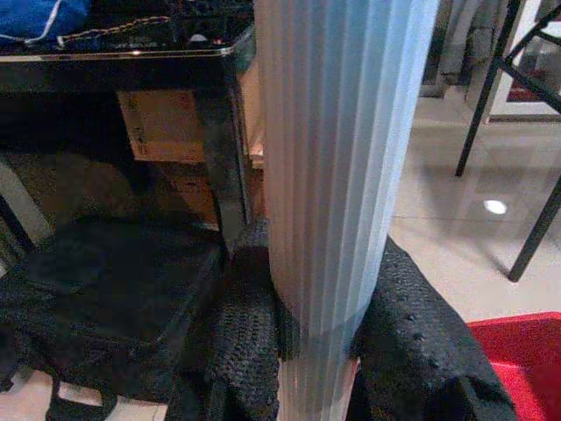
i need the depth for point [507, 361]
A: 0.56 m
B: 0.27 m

A: 0.56 m

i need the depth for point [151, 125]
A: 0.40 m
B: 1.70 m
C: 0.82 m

C: 0.82 m

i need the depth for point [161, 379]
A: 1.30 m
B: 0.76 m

B: 0.76 m

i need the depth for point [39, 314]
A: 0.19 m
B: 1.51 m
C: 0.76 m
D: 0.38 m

C: 0.76 m

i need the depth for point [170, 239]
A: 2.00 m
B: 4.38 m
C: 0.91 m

C: 0.91 m

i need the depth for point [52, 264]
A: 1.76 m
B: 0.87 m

B: 0.87 m

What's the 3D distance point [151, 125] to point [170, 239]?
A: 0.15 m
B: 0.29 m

B: 0.29 m

